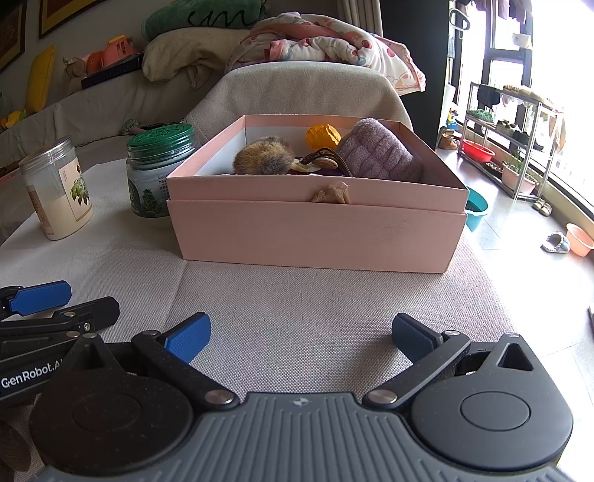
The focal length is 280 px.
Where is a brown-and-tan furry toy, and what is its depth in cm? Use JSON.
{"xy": [264, 156], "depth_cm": 17.3}
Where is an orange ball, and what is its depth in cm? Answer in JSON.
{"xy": [322, 136], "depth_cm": 28.7}
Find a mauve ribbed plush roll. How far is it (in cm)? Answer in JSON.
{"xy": [379, 152], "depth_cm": 22.0}
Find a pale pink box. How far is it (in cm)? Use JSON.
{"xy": [316, 230], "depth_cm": 17.3}
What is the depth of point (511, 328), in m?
0.14
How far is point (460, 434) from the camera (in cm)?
4.0
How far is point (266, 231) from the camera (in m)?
0.18
